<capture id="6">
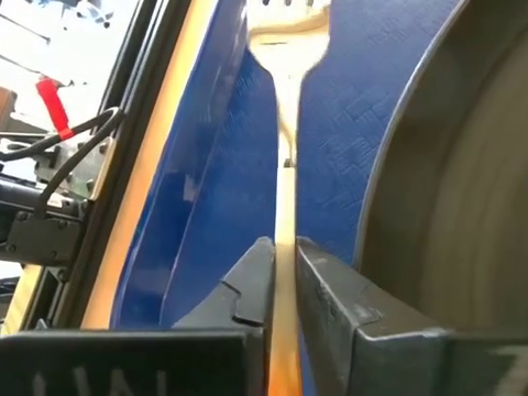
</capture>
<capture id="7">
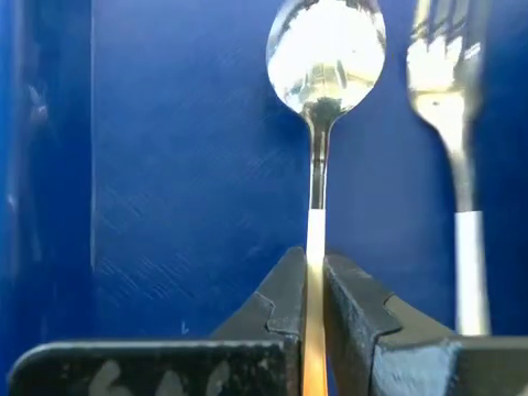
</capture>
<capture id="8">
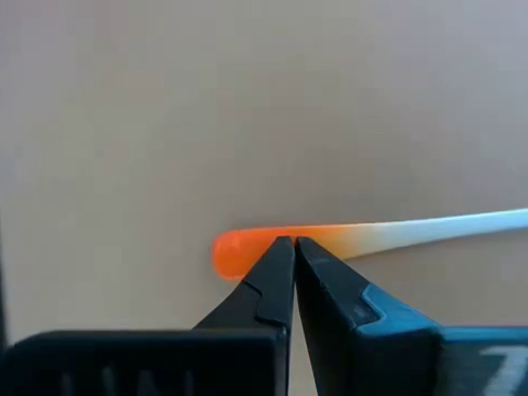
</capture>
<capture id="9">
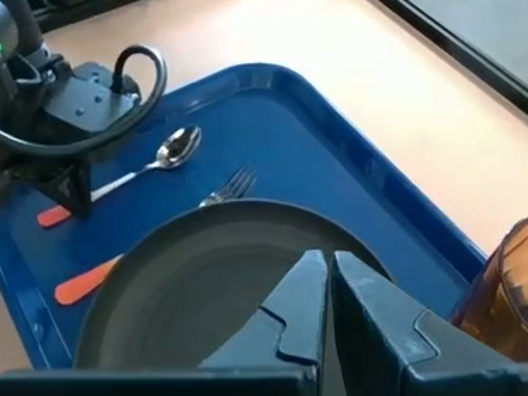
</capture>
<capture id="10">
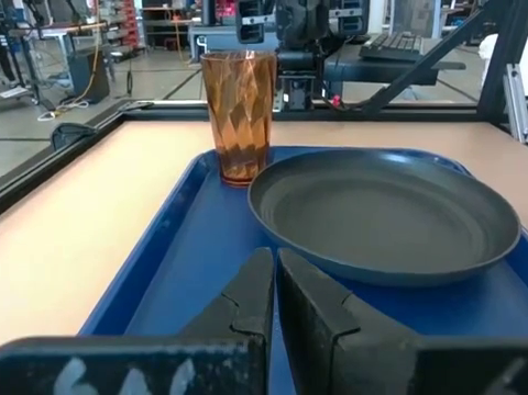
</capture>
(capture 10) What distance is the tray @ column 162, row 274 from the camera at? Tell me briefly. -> Its depth is about 32.2 centimetres.
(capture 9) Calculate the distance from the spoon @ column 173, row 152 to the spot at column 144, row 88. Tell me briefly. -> About 12.0 centimetres apart.
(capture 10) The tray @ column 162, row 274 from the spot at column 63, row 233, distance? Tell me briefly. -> Straight line: 14.5 centimetres.
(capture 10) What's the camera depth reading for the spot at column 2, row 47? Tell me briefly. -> Approximately 382.8 centimetres.
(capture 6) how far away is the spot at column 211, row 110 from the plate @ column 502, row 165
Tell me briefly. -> The distance is about 15.9 centimetres.
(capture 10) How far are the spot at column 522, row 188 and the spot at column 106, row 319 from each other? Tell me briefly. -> Roughly 50.8 centimetres in a straight line.
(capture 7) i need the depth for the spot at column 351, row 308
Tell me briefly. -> The spot at column 351, row 308 sits about 6.7 centimetres away.
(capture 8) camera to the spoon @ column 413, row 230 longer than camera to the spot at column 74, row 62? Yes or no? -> No
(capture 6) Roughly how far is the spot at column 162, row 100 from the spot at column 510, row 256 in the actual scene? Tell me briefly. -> About 24.4 centimetres apart.
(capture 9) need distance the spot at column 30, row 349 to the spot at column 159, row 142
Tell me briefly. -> Somewhere around 23.2 centimetres.
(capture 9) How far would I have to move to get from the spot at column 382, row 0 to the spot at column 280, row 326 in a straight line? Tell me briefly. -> Around 68.8 centimetres.
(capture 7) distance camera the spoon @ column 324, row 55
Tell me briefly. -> Looks like 10.2 centimetres.
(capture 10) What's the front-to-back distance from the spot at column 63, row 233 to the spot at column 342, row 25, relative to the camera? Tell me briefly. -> It's 15.0 centimetres farther away.
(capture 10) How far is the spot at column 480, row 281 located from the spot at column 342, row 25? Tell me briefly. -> About 39.6 centimetres apart.
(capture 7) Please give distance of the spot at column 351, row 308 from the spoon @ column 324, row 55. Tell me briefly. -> ~7.2 centimetres
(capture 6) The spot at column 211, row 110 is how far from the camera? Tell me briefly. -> Somewhere near 21.6 centimetres.
